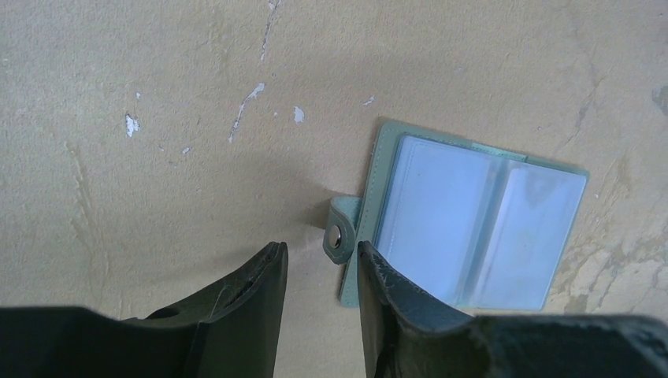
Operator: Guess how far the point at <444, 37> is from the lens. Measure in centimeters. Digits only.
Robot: 17.6
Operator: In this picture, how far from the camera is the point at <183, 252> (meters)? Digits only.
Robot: 0.158
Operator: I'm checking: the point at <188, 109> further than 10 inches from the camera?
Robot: no
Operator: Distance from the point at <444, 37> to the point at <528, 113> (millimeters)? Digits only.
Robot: 74
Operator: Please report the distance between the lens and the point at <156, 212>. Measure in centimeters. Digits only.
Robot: 15.1
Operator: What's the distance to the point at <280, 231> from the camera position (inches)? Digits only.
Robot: 6.7
